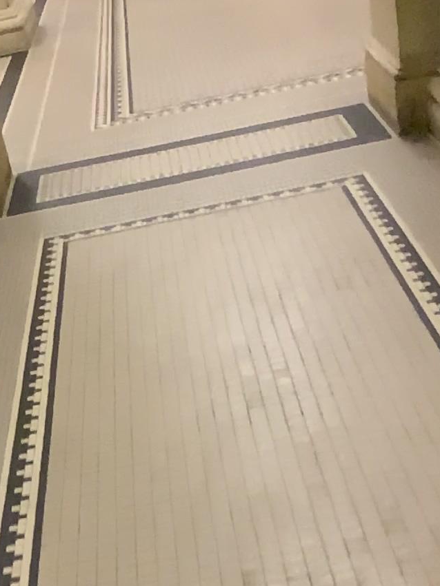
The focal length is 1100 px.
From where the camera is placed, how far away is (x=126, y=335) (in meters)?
3.27

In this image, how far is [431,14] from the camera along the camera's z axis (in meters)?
4.39

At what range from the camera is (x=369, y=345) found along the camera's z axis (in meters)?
2.96

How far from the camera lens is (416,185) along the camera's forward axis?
4075mm

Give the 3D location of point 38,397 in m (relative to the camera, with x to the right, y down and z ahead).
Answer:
(-0.50, 0.29, 2.98)

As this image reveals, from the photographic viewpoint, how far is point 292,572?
2.12m

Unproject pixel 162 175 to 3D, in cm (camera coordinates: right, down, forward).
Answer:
(-25, -50, 471)

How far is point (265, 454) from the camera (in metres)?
2.53

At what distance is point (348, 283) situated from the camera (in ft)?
11.0

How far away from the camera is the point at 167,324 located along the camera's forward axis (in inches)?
130

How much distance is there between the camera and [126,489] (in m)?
2.48
